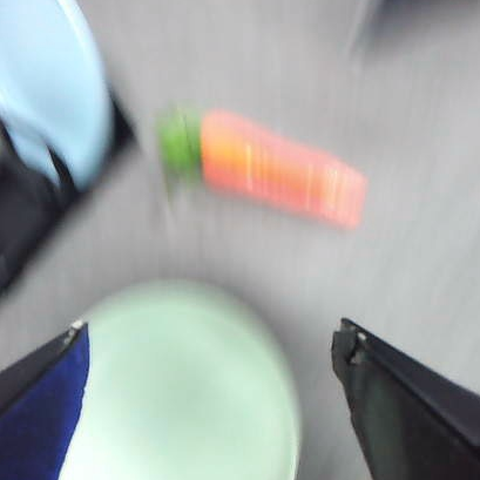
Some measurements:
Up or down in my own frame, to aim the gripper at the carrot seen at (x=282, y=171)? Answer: Down
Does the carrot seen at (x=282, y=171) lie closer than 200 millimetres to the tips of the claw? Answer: No
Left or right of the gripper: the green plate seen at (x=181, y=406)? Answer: Left
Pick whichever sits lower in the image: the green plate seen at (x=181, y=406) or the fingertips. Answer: The green plate seen at (x=181, y=406)
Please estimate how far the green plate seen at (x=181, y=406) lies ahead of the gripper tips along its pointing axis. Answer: 19.5 centimetres
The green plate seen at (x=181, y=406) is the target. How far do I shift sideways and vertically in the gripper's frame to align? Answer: Left: 2.3 centimetres, down: 17.7 centimetres
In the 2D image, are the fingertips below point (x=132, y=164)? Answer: Yes
